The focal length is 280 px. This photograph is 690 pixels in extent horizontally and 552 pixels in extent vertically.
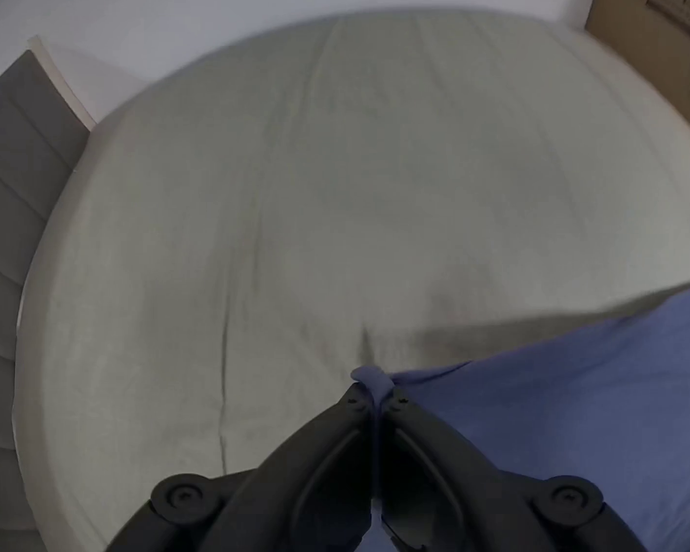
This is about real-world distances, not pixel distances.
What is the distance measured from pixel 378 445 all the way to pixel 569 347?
14.2 cm

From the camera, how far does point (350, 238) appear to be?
0.20m

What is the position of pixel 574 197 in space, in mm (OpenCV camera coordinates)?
(199, -68, 179)

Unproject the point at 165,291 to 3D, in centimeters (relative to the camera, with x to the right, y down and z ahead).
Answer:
(-15.8, 1.5, 21.2)

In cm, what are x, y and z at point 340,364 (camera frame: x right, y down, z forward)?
(-0.4, 5.5, 16.6)

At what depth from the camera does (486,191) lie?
0.20 metres

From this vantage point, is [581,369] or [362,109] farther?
[362,109]

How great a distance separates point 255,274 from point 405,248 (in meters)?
0.11

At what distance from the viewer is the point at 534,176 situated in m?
0.19

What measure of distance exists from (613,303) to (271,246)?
0.884 feet

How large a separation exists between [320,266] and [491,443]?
0.521ft

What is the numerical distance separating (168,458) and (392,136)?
13.11 inches

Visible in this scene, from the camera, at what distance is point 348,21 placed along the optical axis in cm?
40.3

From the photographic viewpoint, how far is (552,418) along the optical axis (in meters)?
0.12

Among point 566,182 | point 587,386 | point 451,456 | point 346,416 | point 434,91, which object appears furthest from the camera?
point 434,91

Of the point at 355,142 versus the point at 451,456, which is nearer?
the point at 451,456

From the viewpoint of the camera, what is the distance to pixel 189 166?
27.4 cm

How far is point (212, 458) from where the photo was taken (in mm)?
154

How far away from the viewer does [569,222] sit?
0.17 metres

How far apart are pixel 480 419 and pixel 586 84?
500 mm

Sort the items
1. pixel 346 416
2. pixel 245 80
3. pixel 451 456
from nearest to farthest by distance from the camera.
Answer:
pixel 451 456 < pixel 346 416 < pixel 245 80

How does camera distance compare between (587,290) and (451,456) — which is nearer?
(451,456)

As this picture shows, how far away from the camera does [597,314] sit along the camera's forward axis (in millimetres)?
142
